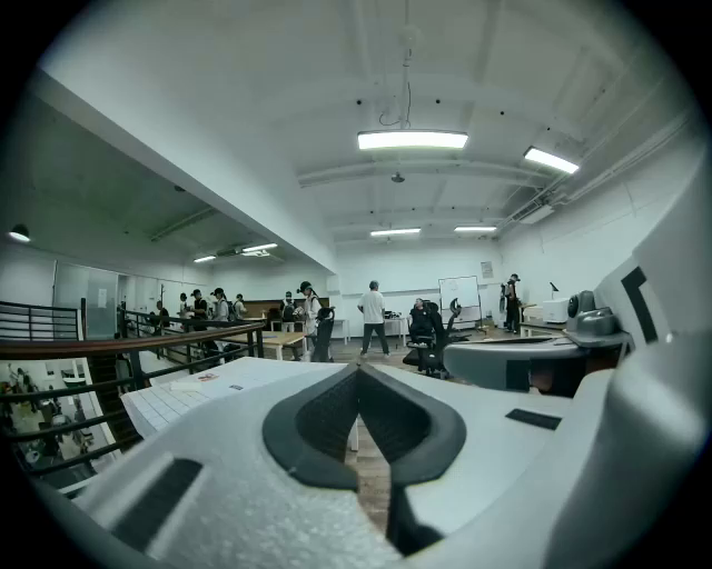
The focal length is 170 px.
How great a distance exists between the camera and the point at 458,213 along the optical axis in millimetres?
4009

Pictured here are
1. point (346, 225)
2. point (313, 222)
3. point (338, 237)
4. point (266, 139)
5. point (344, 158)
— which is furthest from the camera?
point (338, 237)

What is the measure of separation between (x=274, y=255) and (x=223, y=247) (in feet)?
5.37

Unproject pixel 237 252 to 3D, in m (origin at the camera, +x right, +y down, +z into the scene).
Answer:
(-3.087, -0.787, 3.825)

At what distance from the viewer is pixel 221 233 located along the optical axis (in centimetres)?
359.0

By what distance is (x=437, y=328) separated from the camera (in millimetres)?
2163

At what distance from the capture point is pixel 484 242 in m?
5.14

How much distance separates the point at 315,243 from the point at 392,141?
2.23m

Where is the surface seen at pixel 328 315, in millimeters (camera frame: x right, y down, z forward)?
(-334, 396, 2025)

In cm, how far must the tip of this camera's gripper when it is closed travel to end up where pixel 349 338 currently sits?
510.6

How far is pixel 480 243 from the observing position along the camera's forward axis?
5.14 m

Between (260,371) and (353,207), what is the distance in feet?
11.78

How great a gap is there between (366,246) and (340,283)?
1438 millimetres

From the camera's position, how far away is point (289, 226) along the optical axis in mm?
2122

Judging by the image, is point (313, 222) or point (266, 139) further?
point (313, 222)

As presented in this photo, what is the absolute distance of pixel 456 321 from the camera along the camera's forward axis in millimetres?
4802

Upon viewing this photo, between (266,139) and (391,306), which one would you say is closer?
(266,139)

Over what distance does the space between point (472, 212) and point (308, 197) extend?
14.173 ft

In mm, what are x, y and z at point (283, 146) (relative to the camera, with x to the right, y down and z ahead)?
(-971, -1831, 1771)

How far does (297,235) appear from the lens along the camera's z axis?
2.38 meters

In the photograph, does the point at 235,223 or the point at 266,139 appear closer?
the point at 266,139

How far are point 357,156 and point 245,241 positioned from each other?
12.698ft

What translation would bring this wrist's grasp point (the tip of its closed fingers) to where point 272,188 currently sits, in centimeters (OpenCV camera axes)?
(-95.9, -112.9, 153.5)

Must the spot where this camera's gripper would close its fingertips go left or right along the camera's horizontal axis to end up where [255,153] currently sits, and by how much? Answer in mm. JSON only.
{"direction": "left", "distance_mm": 999}

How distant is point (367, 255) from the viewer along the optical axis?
5188 millimetres

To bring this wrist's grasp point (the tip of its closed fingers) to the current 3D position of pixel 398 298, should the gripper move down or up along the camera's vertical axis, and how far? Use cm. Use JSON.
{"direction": "down", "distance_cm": 42.1}

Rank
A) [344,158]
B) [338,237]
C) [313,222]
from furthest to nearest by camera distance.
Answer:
[338,237] → [313,222] → [344,158]
